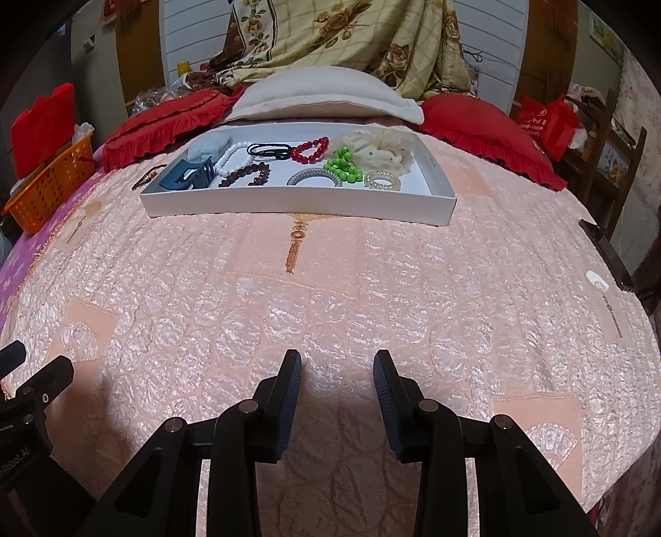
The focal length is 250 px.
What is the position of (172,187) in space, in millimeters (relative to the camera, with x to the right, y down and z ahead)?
(-181, -119, 229)

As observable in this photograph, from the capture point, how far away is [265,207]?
0.23 meters

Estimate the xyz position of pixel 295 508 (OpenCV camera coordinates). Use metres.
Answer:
(-0.019, 0.110, 0.094)

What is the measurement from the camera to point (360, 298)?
0.575 feet

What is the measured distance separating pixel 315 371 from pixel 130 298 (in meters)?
0.17

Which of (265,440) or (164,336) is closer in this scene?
(265,440)

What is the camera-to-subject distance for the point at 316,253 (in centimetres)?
20.1

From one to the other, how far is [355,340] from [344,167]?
21.6 cm

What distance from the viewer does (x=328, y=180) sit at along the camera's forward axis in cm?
26.7

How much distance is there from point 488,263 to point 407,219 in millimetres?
88

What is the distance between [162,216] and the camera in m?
0.24

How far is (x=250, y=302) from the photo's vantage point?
0.17 metres

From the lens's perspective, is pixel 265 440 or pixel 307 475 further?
pixel 307 475

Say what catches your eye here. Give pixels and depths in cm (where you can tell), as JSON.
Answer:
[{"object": "white tray", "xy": [298, 203], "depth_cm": 22.4}, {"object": "wooden chair", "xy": [612, 165]}, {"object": "silver bangle", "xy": [315, 177]}, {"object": "red bead bracelet", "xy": [310, 149]}, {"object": "white pillow", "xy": [326, 97], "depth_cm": 38.0}, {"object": "cream scrunchie", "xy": [378, 148], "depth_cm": 28.8}]

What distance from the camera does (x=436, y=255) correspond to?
8.06 inches

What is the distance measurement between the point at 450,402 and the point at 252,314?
0.14 metres

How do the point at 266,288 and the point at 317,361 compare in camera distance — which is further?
the point at 266,288

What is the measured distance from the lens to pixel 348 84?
1.231 ft
